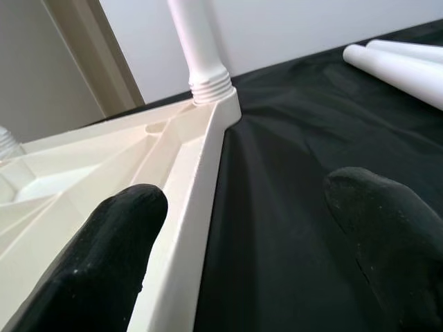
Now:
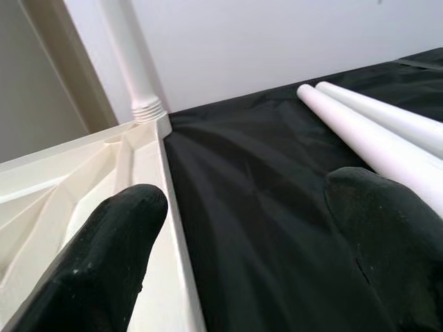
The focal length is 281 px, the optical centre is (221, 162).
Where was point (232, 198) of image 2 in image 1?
[294, 169]
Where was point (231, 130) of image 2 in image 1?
[271, 99]
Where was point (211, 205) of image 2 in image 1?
[268, 177]
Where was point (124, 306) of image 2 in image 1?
on the gripper
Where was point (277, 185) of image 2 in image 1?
[347, 151]
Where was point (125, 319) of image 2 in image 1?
on the gripper
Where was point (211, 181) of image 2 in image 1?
[261, 152]
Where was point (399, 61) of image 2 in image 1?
out of view
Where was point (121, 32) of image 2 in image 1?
out of view
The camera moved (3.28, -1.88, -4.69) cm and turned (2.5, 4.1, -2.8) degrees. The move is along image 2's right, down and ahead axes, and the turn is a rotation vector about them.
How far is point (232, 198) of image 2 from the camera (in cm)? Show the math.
Same point in image 1: (294, 169)
Lens distortion: small
With the camera's turn undone = (294, 169) rotated by (-2.5, -4.1, 2.8) degrees = (272, 184)
Disparity in x = 272 - 232 = 40 px
Pixels from centre = 272 - 221 = 51 px
Depth = (focal length × move right - pixels from centre × move ahead) / disparity = (281 × 3.28 - 51 × (-4.69)) / 40 = (921.68 - (-239.19)) / 40 = 1160.87 / 40 = 29.0 cm
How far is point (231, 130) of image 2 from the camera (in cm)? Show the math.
Same point in image 1: (271, 99)
Lens distortion: small
With the camera's turn undone = (271, 99) rotated by (-2.5, -4.1, 2.8) degrees = (253, 114)
Disparity in x = 253 - 231 = 22 px
Pixels from centre = 253 - 221 = 32 px
Depth = (focal length × move right - pixels from centre × move ahead) / disparity = (281 × 3.28 - 32 × (-4.69)) / 22 = (921.68 - (-150.08)) / 22 = 1071.76 / 22 = 48.7 cm
